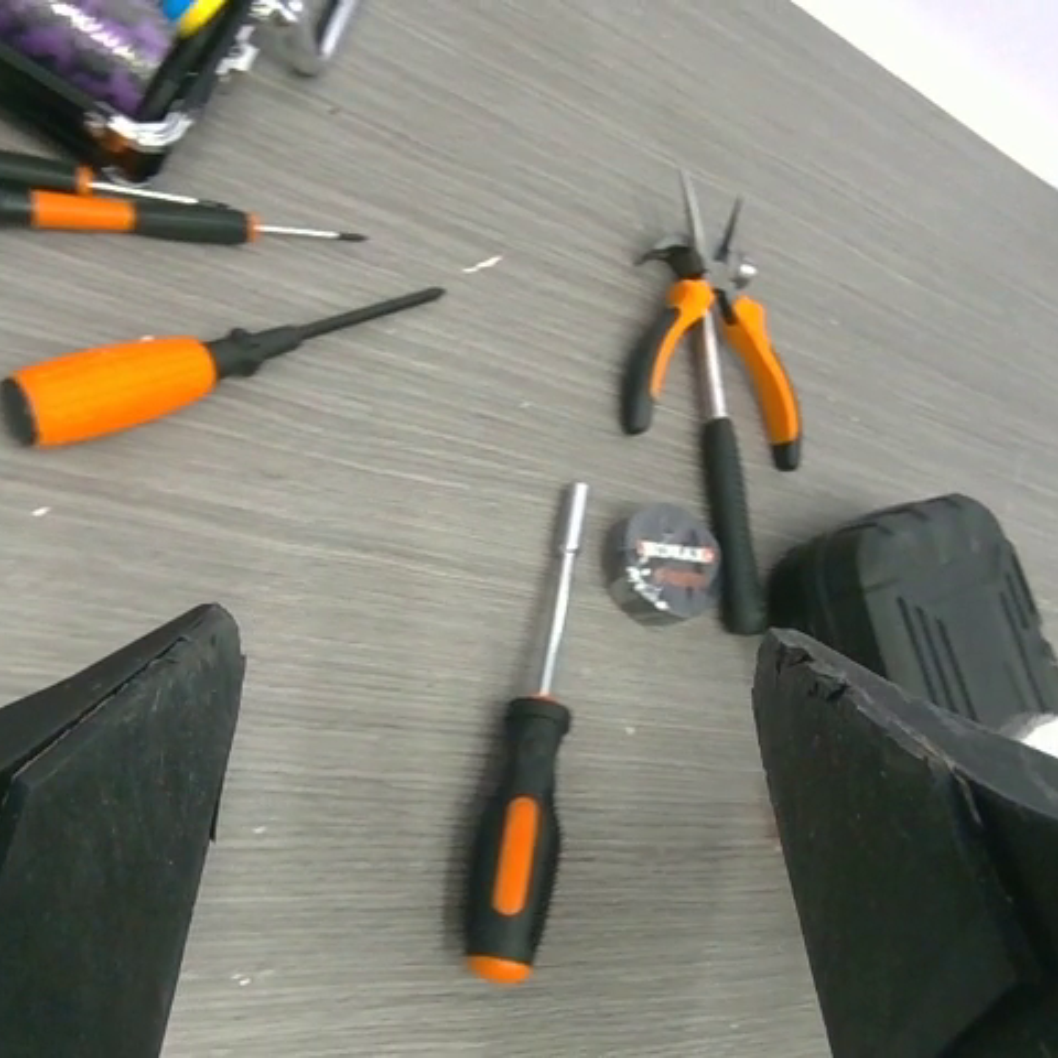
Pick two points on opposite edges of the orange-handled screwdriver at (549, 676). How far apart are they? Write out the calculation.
Actual span ≈ 19.9 cm
Endpoints: (492, 981), (585, 485)
Apparent span = √((585 - 492)² + (981 - 485)²) = 505 px
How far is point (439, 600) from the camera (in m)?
0.365
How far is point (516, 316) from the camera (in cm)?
43.0
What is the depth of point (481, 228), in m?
0.434
